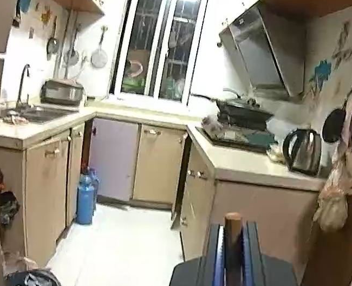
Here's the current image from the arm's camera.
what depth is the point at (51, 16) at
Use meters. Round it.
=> The point at (51, 16) sits about 2.54m away.
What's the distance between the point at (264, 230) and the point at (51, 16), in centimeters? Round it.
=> 236cm
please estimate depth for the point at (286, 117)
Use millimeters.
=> Approximately 2058mm.
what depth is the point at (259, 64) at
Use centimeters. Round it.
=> 225cm or so.
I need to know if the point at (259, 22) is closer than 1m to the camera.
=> No
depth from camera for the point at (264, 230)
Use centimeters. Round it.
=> I'd estimate 137cm.
